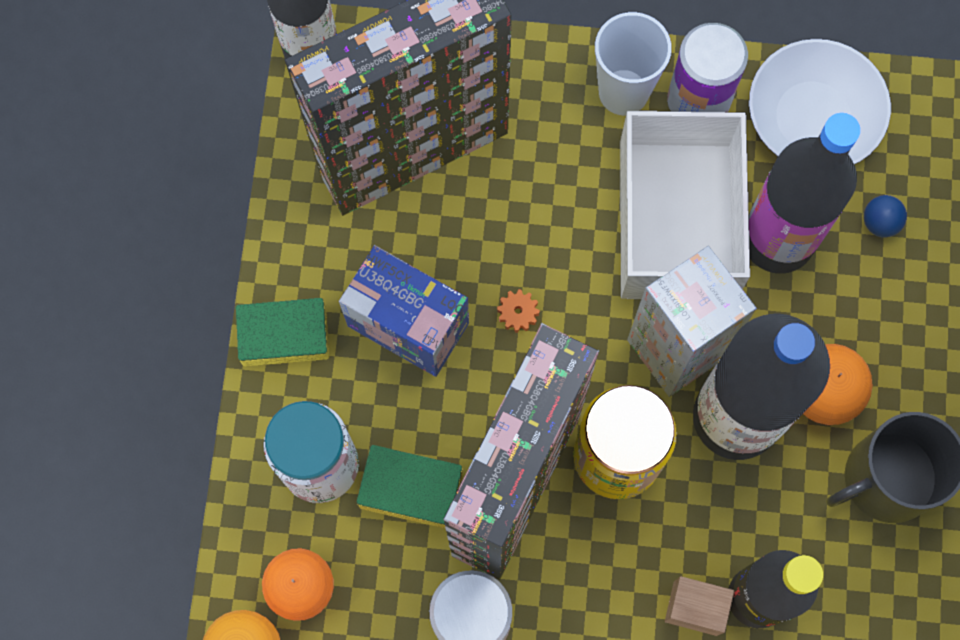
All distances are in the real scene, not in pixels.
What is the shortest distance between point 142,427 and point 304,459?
2.706 ft

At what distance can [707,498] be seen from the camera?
5.058ft

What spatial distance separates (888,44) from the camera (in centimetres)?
231.3

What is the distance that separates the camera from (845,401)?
1.498 metres

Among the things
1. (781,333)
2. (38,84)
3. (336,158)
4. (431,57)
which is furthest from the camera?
(38,84)

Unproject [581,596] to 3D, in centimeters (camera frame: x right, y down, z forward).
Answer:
(9.8, 26.7, 151.8)

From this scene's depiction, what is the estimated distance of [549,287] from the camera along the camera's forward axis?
5.239 ft

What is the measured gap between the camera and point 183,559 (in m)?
2.129

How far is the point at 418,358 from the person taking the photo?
153.5 centimetres

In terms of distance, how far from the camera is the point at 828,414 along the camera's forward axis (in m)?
1.506

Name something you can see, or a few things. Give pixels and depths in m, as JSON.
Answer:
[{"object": "box", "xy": [404, 94], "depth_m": 1.409}, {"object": "cup", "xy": [630, 58], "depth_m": 1.628}]

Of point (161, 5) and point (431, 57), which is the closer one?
point (431, 57)

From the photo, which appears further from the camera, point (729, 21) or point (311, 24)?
point (729, 21)

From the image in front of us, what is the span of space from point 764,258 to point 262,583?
23.08 inches

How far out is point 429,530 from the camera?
1.535 meters

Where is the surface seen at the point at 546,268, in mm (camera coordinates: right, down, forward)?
(68, -52, 1602)

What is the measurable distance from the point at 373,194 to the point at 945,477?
62.8 centimetres

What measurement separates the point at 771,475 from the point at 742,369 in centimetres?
26.3
